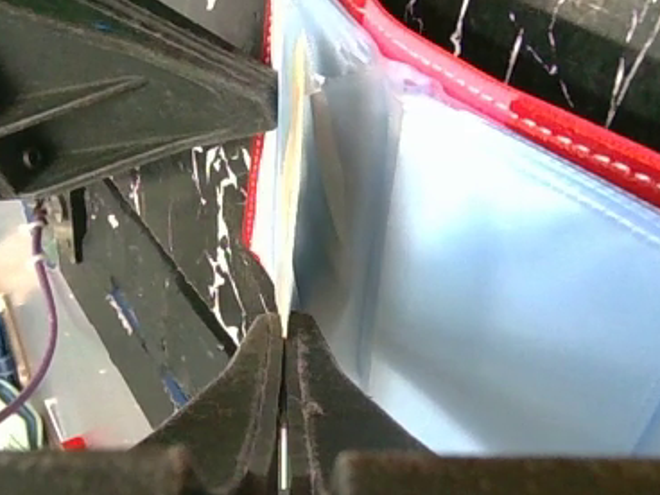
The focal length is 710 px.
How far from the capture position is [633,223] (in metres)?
0.104

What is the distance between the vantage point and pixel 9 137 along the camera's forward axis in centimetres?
19.1

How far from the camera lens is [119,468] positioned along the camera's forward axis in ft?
0.108

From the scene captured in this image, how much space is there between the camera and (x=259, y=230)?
221mm

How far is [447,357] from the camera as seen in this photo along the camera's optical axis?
5.66 inches

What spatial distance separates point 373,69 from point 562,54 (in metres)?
0.035

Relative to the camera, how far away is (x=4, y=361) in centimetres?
74.2

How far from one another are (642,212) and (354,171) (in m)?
0.063

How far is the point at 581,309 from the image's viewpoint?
11.5 cm

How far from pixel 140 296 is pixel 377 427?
298 millimetres

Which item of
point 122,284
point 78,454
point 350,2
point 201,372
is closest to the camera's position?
point 78,454

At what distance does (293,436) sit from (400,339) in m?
0.073

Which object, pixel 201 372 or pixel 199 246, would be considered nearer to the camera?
pixel 199 246

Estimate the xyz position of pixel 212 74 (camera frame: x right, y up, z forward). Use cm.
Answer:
(-3.0, 4.4, 17.9)

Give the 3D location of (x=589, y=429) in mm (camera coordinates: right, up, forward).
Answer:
(43, -30, 120)

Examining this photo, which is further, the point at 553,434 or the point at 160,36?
the point at 160,36

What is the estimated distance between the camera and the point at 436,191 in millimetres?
133

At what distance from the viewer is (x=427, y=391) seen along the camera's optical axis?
0.152 meters

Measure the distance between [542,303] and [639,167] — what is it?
0.094 ft

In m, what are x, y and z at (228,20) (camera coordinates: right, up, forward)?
(-0.031, 0.070, 0.214)

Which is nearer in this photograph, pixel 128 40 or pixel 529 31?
pixel 529 31

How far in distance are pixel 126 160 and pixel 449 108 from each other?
105mm

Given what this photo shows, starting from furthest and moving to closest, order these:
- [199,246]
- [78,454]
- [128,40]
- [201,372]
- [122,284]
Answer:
[122,284]
[201,372]
[199,246]
[128,40]
[78,454]
